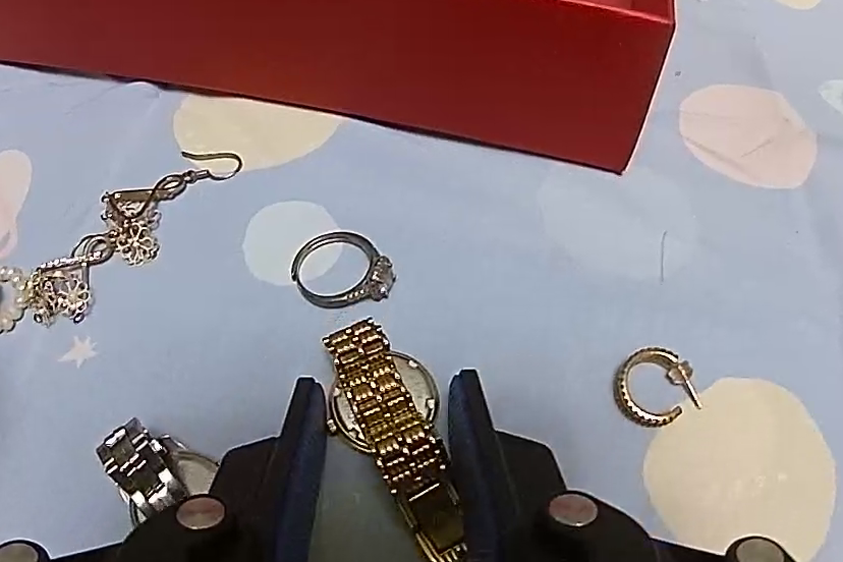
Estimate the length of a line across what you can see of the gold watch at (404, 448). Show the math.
Real size ≈ 1.3 cm
Edges: (377, 462), (434, 433)
Size in pixels = sqrt((434 - 377)^2 + (462 - 433)^2) = 64 px
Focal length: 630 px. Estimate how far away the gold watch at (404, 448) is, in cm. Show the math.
Distance = focal length * real size / size in pixels = 630 * 1.3 / 64 = 12.8 cm
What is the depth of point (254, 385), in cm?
13.3
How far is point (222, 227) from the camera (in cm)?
15.9
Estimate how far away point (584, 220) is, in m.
0.153
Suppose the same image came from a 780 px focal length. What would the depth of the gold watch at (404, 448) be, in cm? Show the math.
Distance = focal length * real size / size in pixels = 780 * 1.3 / 64 = 15.8 cm
